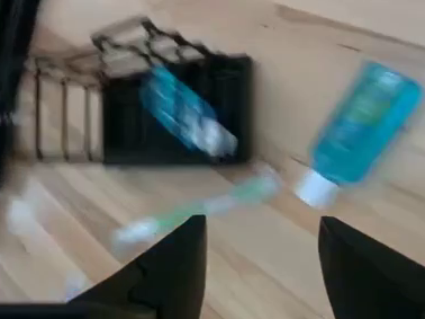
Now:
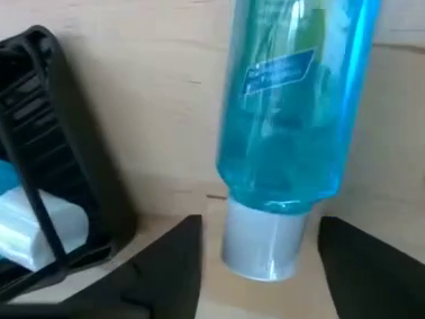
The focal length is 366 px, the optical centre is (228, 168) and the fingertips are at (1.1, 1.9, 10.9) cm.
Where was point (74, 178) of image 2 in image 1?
[234, 123]
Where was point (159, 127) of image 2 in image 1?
[281, 117]
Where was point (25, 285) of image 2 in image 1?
[199, 162]
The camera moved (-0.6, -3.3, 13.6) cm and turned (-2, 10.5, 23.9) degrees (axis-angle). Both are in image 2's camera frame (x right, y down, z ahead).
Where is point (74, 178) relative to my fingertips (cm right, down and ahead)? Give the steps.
Same point in image 1: (234, 123)
Lens distortion: small
Without the rotation = (234, 123) rotated by (2, -10.5, -23.9) degrees = (146, 125)
Shift in x = 146 - 74 = 72 px
Pixels from centre = 146 - 228 = -82 px
Depth = (focal length × move right - pixels from centre × move ahead) / shift = (366 × (-0.6) - (-82) × 13.6) / 72 = (-219.6 - (-1115.2)) / 72 = 895.6 / 72 = 12.4 cm
Right of the camera = (x - centre x) × depth / focal length = (74 - 228) × 12.4 / 366 = -5.2 cm
Down from the camera = (y - centre y) × depth / focal length = (178 - 168) × 12.4 / 366 = 0.3 cm
Offset = (right, down, depth) - fingertips = (-5.2, 0.3, 12.4) - (1.1, 1.9, 10.9) = (-6.3, -1.6, 1.5) cm
Between the fingers? no
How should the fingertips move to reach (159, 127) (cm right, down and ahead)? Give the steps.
Same point in image 1: (281, 117)
Lens distortion: small
Without the rotation = (281, 117) rotated by (2, -10.5, -23.9) degrees = (188, 101)
Shift in x = 188 - 159 = 29 px
Pixels from centre = 188 - 228 = -40 px
Depth = (focal length × move right - pixels from centre × move ahead) / shift = (366 × (-0.6) - (-40) × 13.6) / 29 = (-219.6 - (-544)) / 29 = 324.4 / 29 = 11.2 cm
Right of the camera = (x - centre x) × depth / focal length = (159 - 228) × 11.2 / 366 = -2.1 cm
Down from the camera = (y - centre y) × depth / focal length = (127 - 168) × 11.2 / 366 = -1.3 cm
Offset = (right, down, depth) - fingertips = (-2.1, -1.3, 11.2) - (1.1, 1.9, 10.9) = (-3.2, -3.2, 0.3) cm
Between the fingers? no
